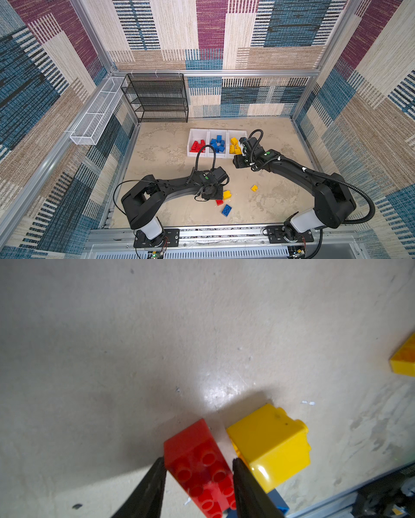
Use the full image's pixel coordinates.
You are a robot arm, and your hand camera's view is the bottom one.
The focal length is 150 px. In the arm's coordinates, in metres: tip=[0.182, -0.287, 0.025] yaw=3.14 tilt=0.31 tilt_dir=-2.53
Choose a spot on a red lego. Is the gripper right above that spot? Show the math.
Red lego: pixel (195, 449)
Spot straight below the gripper: (199, 468)
Error right in the image ≈ -0.004 m
Error up in the image ≈ 0.019 m
Image right, in the arm's axes = (cos(yaw), sin(yaw)) = (cos(3.14), sin(3.14)) = (-1.000, 0.002)
Image up, in the arm's axes = (-sin(yaw), cos(yaw)) = (-0.002, -1.000)
Move = error right · image right + error up · image up = -0.004 · (-1.000, 0.002) + 0.019 · (-0.002, -1.000) = (0.004, -0.019) m
New position = tip + move = (0.182, -0.287) + (0.004, -0.019) = (0.186, -0.306) m
Distance to move = √(0.004² + (-0.019)²) = 0.019 m
Lined up (within 0.02 m)? 0.019 < 0.02, so yes
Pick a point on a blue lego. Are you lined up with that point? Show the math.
Blue lego: pixel (277, 498)
Spot straight below the gripper: (199, 468)
Error right in the image ≈ 0.069 m
Error up in the image ≈ -0.049 m
Image right, in the arm's axes = (cos(yaw), sin(yaw)) = (cos(3.14), sin(3.14)) = (-1.000, 0.002)
Image up, in the arm's axes = (-sin(yaw), cos(yaw)) = (-0.002, -1.000)
Move = error right · image right + error up · image up = 0.069 · (-1.000, 0.002) + (-0.049) · (-0.002, -1.000) = (-0.069, 0.049) m
New position = tip + move = (0.182, -0.287) + (-0.069, 0.049) = (0.113, -0.238) m
Distance to move = √((-0.069)² + 0.049²) = 0.085 m
Lined up (within 0.02 m)? 0.085 ≥ 0.02, so no
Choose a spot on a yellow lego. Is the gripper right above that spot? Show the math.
Yellow lego: pixel (269, 445)
Spot straight below the gripper: (199, 468)
Error right in the image ≈ 0.039 m
Error up in the image ≈ 0.019 m
Image right, in the arm's axes = (cos(yaw), sin(yaw)) = (cos(3.14), sin(3.14)) = (-1.000, 0.002)
Image up, in the arm's axes = (-sin(yaw), cos(yaw)) = (-0.002, -1.000)
Move = error right · image right + error up · image up = 0.039 · (-1.000, 0.002) + 0.019 · (-0.002, -1.000) = (-0.039, -0.019) m
New position = tip + move = (0.182, -0.287) + (-0.039, -0.019) = (0.143, -0.306) m
Distance to move = √((-0.039)² + (-0.019)²) = 0.043 m
Lined up (within 0.02 m)? 0.043 ≥ 0.02, so no
